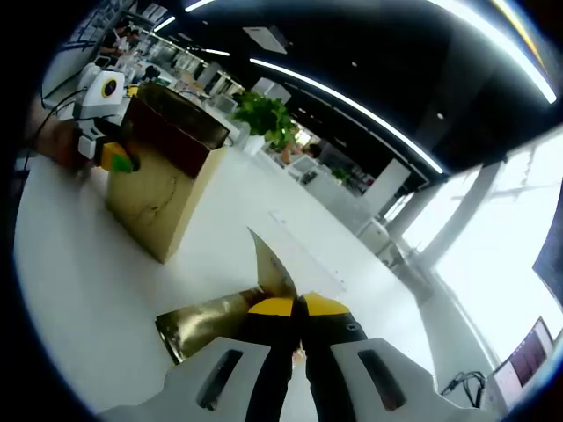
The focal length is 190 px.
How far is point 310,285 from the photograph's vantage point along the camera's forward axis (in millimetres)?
358

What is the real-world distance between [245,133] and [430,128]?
3374 millimetres

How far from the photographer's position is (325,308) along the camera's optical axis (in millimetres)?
95

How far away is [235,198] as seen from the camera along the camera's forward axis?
448 mm

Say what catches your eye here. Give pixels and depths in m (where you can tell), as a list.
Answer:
- single mask [224,322]: 0.168 m
- mask box [166,177]: 0.140 m
- green plant [264,115]: 0.777 m
- table [88,291]

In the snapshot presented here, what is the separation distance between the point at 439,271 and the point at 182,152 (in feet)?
7.388

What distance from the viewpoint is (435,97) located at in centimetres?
177.3

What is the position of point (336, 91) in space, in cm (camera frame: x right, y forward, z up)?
(93.0, 366.4, 278.2)

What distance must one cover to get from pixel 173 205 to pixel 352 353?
179mm

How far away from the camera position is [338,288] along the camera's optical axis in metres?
0.420

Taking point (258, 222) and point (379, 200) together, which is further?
point (379, 200)

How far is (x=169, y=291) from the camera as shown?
157mm

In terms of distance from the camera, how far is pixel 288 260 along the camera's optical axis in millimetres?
386

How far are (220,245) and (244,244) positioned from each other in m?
0.056

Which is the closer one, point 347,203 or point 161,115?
point 161,115

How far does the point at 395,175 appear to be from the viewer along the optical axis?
4.833 metres

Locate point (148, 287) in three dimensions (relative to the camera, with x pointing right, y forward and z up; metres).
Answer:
(-0.158, 0.139, -0.081)

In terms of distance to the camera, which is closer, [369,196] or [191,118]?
[191,118]
